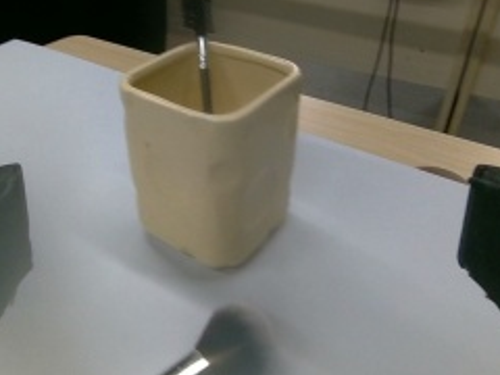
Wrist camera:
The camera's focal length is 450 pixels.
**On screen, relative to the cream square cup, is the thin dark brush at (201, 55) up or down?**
Up.

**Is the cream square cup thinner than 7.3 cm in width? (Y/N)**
N.

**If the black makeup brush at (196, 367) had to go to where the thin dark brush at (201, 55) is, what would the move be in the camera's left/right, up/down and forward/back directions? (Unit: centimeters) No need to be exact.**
0 cm right, 16 cm up, 8 cm forward.

